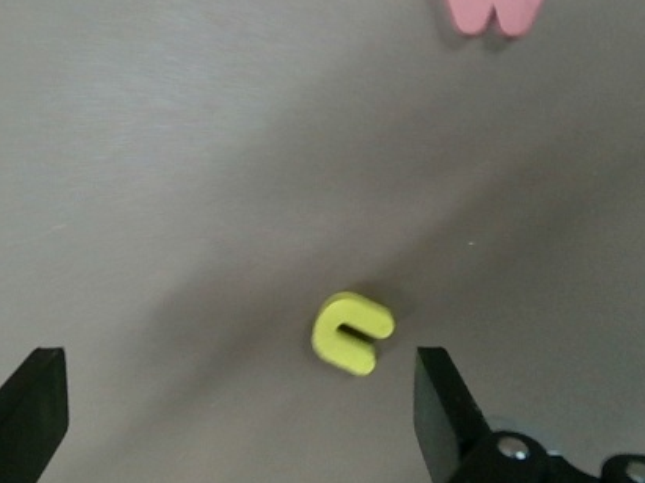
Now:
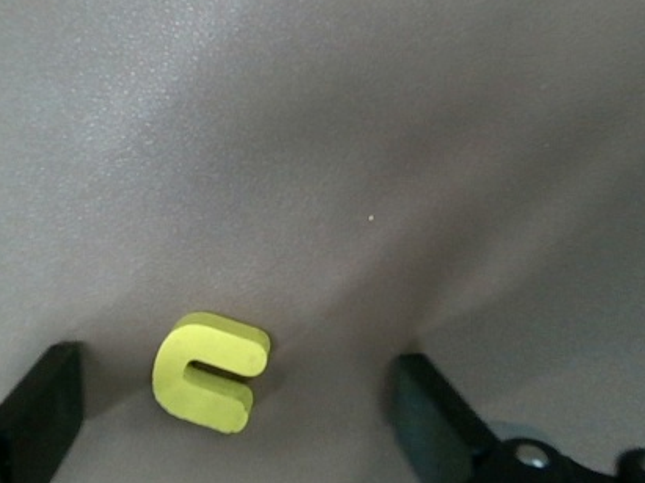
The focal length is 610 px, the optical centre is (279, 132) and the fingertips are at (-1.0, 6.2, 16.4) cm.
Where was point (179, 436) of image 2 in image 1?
[315, 374]
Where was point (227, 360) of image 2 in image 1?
[366, 325]
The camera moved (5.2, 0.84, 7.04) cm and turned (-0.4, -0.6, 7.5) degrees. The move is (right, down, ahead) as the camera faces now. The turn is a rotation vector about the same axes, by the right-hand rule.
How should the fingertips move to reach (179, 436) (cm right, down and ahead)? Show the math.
In image 1: (315, 374)
Lens distortion: small
With the camera's turn undone = (315, 374) rotated by (0.4, 0.6, -7.5) degrees = (352, 362)
Shift in x = 352 − 179 = 173 px
Pixels from centre = 352 − 279 = 73 px
Depth = (focal length × move right − pixels from centre × move ahead) / shift = (610 × 5.2 − 73 × 7.04) / 173 = (3172 − 513.92) / 173 = 2658.08 / 173 = 15.4 cm
Right of the camera = (x − centre x) × depth / focal length = (179 − 279) × 15.4 / 610 = -2.5 cm
Down from the camera = (y − centre y) × depth / focal length = (436 − 132) × 15.4 / 610 = 7.7 cm
Offset = (right, down, depth) − fingertips = (-2.5, 7.7, 15.4) − (-1.0, 6.2, 16.4) = (-1.5, 1.5, -1.0) cm
Between the fingers? maybe
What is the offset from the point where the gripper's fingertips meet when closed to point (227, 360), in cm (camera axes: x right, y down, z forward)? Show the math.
In image 1: (366, 325)
Lens distortion: small
With the camera's turn undone = (366, 325) rotated by (0.4, 0.6, -7.5) degrees = (396, 307)
Shift in x = 396 − 227 = 169 px
Pixels from centre = 396 − 279 = 117 px
Depth = (focal length × move right − pixels from centre × move ahead) / shift = (610 × 5.2 − 117 × 7.04) / 169 = (3172 − 823.68) / 169 = 2348.32 / 169 = 13.9 cm
Right of the camera = (x − centre x) × depth / focal length = (227 − 279) × 13.9 / 610 = -1.2 cm
Down from the camera = (y − centre y) × depth / focal length = (360 − 132) × 13.9 / 610 = 5.2 cm
Offset = (right, down, depth) − fingertips = (-1.2, 5.2, 13.9) − (-1.0, 6.2, 16.4) = (-0.2, -1.0, -2.5) cm
Between the fingers? maybe
